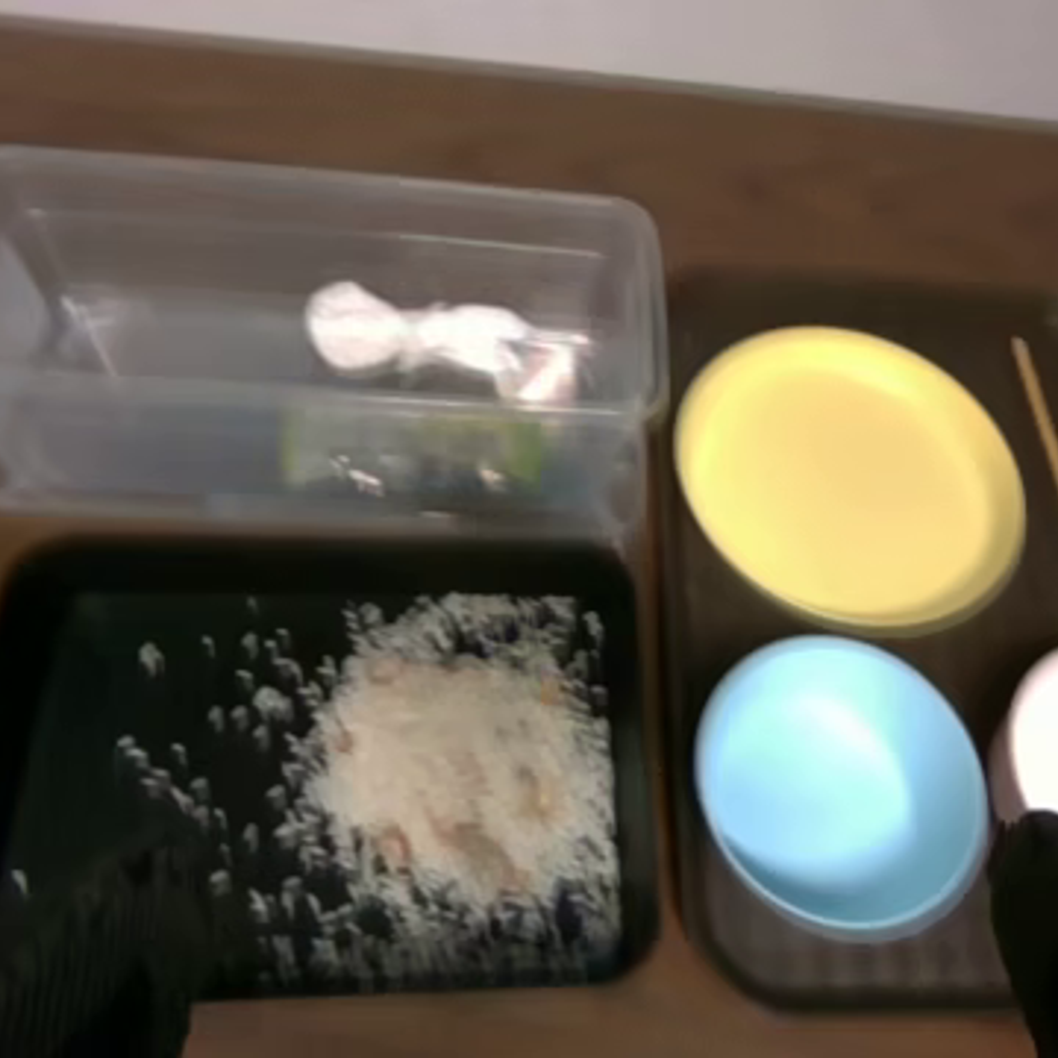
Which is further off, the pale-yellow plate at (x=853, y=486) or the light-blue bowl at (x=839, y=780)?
The pale-yellow plate
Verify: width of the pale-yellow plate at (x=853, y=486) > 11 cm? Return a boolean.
True
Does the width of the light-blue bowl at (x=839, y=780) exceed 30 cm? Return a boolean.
False
